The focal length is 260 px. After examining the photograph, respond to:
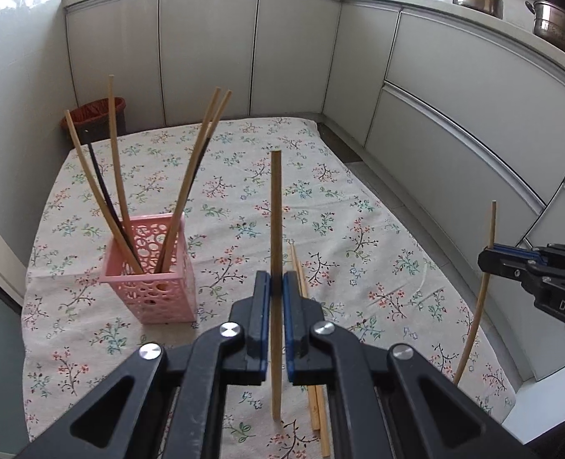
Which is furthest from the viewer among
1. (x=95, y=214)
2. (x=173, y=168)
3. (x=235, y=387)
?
(x=173, y=168)

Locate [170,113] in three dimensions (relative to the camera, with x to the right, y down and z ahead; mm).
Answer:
(-489, -503, 961)

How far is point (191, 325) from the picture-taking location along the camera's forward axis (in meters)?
0.26

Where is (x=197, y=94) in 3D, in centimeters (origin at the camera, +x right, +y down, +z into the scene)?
(-36.5, -57.6, 94.5)

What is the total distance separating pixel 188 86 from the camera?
0.90 meters

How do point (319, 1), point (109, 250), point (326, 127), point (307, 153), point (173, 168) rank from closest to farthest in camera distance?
1. point (109, 250)
2. point (173, 168)
3. point (307, 153)
4. point (319, 1)
5. point (326, 127)

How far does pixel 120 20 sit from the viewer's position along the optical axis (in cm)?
56.4

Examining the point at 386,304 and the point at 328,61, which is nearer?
the point at 386,304

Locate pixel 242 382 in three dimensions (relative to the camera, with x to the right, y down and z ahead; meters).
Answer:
(-0.012, 0.049, 0.071)

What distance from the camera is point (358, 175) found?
104.2 centimetres

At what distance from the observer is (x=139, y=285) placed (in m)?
0.19

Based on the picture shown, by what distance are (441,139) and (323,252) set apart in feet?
2.05

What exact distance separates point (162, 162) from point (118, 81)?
70.7cm

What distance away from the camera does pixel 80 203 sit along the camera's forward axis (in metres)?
0.34

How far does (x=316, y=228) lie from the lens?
0.38 m

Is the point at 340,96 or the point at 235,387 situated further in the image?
the point at 340,96

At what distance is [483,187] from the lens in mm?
555

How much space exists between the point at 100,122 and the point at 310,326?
0.88 meters

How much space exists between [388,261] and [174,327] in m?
0.29

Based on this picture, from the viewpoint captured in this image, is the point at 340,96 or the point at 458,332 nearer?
the point at 458,332

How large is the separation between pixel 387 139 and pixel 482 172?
42.0 cm

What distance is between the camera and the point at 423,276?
1.082ft

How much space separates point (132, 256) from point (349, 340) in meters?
0.22
